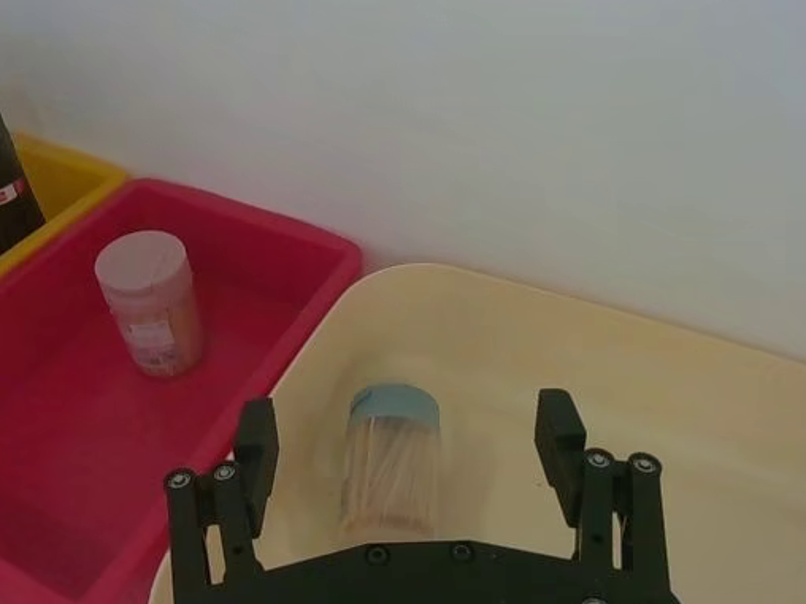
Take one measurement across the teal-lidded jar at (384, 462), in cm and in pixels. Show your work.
True size: about 5.0 cm
Endpoints: (344, 460), (440, 465)
Size in the image = sqrt((440 - 344)^2 + (465 - 460)^2) = 96 px
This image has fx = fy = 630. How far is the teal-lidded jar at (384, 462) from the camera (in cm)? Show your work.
Depth = focal length * true size / size in the image = 630 * 5.0 / 96 = 32.8 cm
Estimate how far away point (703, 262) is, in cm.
30.8
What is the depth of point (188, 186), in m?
0.42
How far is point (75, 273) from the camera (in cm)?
38.9
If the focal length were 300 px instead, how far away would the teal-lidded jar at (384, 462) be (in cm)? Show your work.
Depth = focal length * true size / size in the image = 300 * 5.0 / 96 = 15.6 cm
